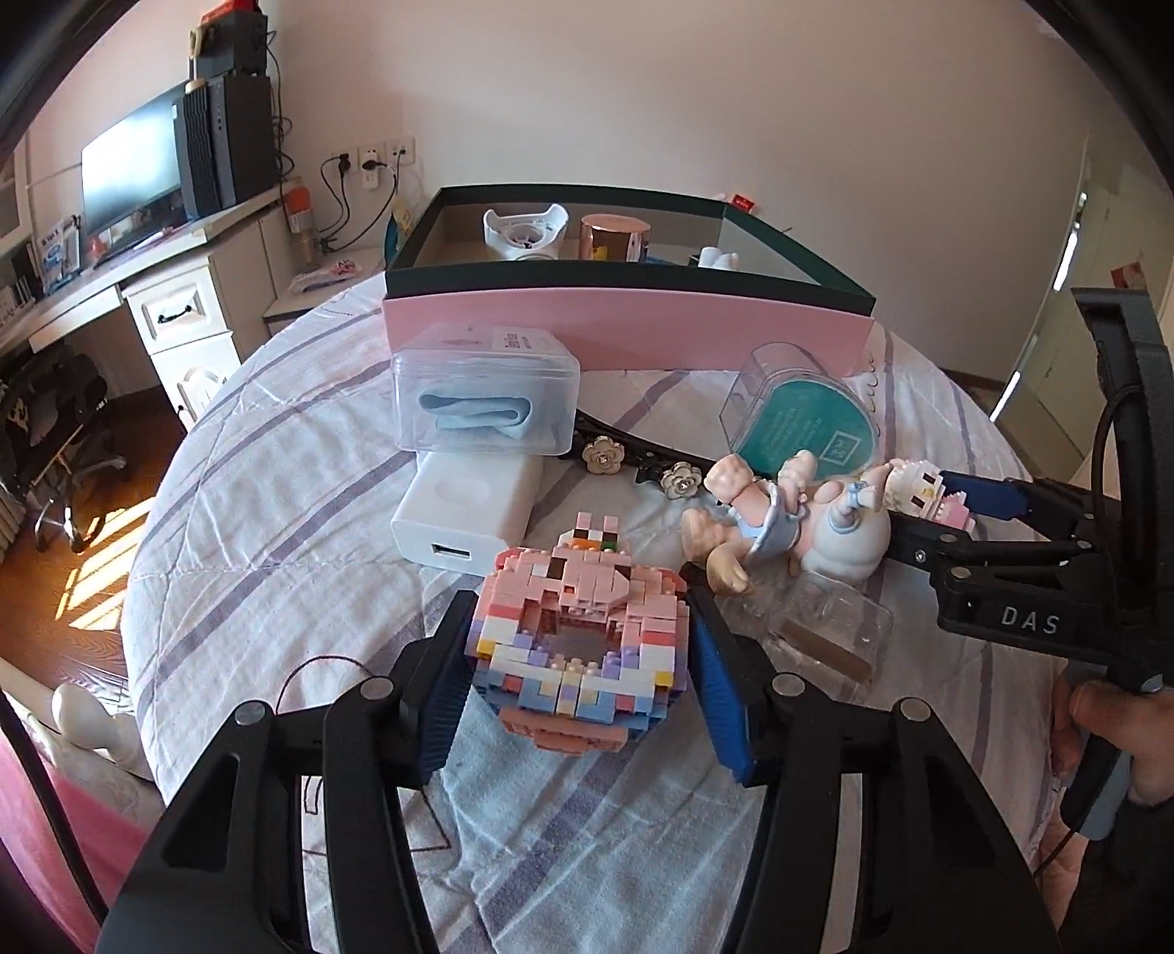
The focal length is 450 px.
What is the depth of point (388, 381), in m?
0.208
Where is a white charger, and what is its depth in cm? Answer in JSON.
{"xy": [470, 514], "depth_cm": 13.2}
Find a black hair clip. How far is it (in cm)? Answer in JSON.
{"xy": [639, 463], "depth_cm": 17.5}
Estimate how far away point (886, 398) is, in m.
0.238
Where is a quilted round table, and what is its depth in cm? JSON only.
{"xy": [257, 529], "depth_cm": 13.9}
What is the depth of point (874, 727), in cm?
6.2
